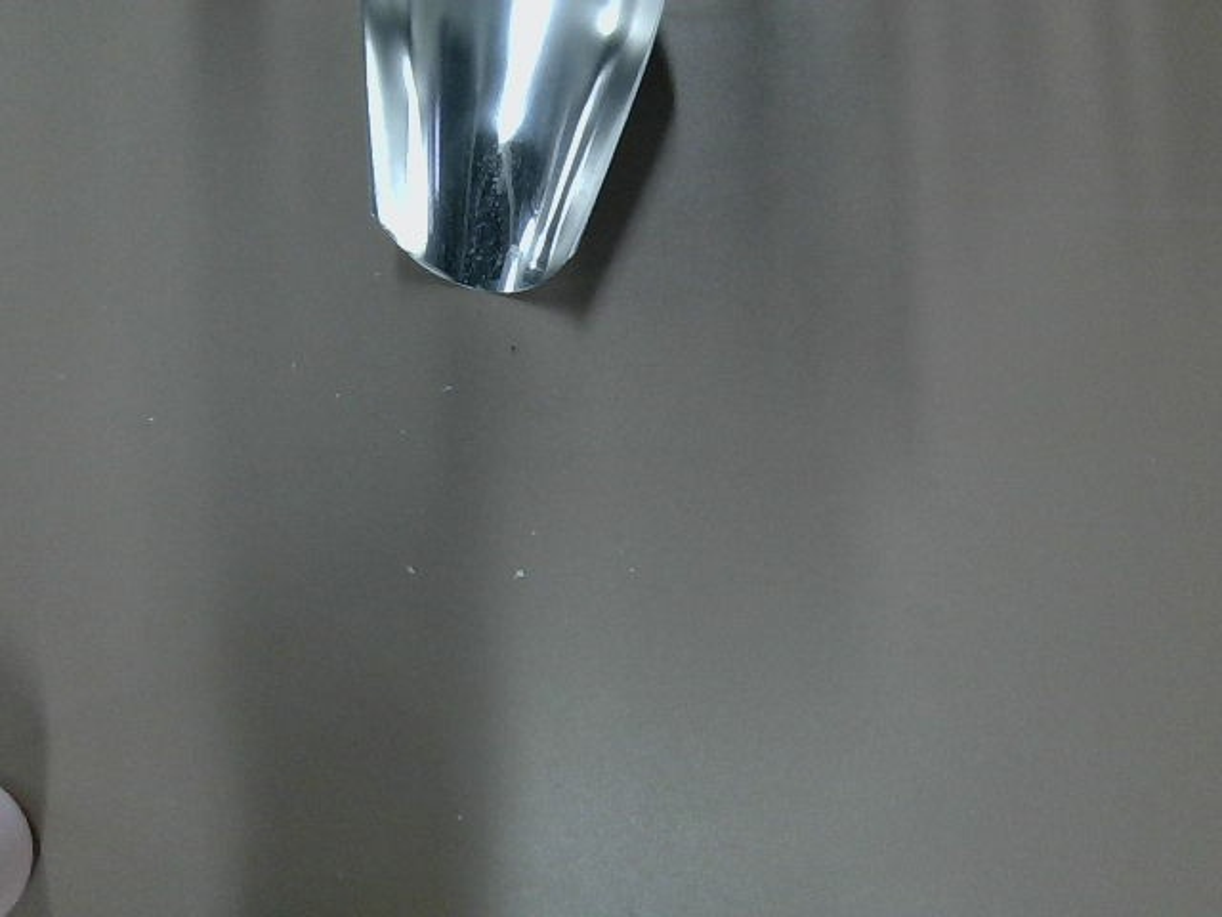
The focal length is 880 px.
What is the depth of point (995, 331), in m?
0.31
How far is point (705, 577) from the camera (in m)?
0.31
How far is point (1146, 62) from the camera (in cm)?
30.8
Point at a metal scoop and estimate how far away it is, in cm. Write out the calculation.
Pixel: (499, 96)
Endpoints: (371, 146), (615, 146)
Size in the image = 615 - 371 = 244 px
Actual size ≈ 8.0 cm
Depth = focal length · actual size / size in the image = 880 · 8.0 / 244 = 28.9 cm
